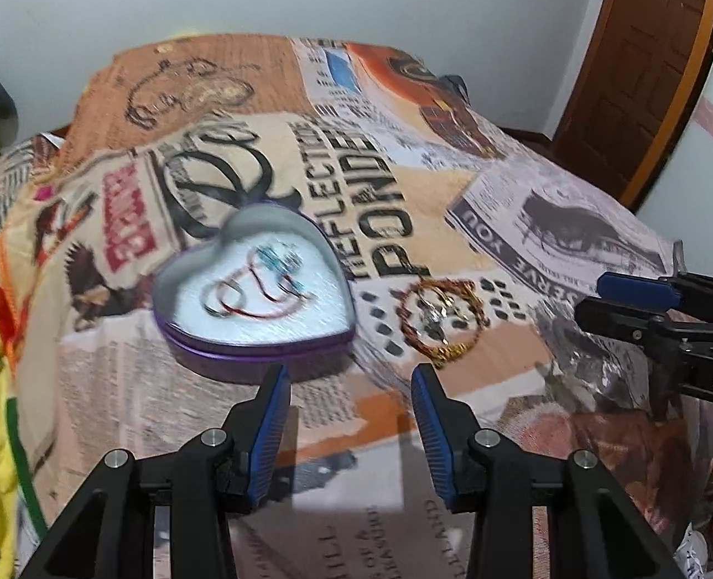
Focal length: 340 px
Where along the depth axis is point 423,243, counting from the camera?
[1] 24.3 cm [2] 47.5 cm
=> [1] 24.3 cm
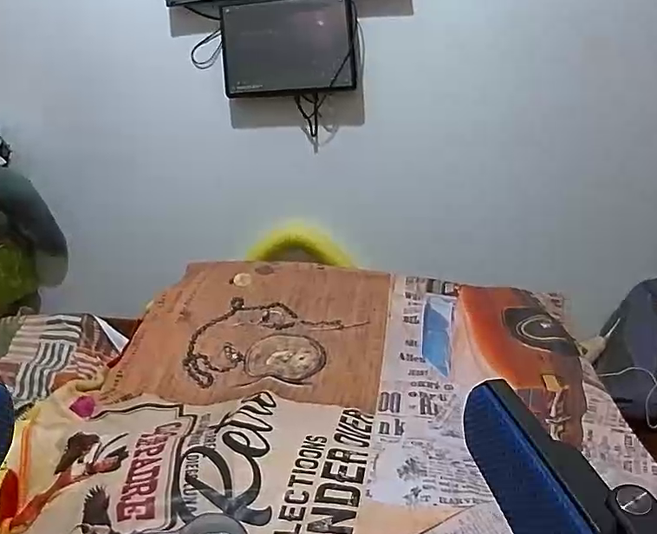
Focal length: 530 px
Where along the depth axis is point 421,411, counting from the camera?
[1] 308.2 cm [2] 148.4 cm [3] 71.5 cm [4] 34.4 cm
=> [3] 71.5 cm
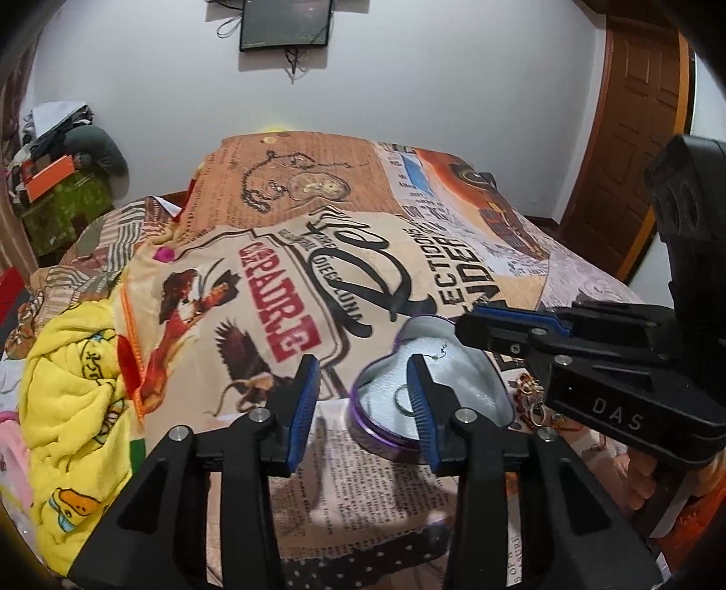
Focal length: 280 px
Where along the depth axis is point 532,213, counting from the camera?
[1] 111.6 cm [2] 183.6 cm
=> [2] 183.6 cm
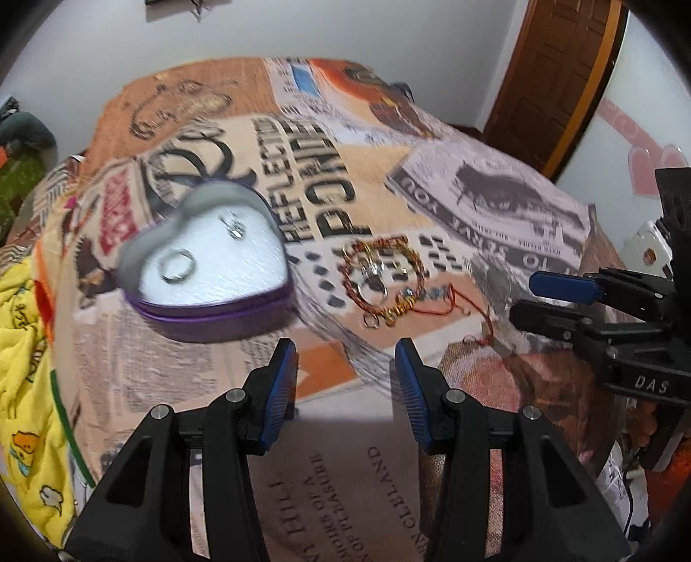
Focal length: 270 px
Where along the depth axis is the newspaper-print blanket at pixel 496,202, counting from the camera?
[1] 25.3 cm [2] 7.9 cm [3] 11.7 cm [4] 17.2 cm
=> [1] 25.3 cm
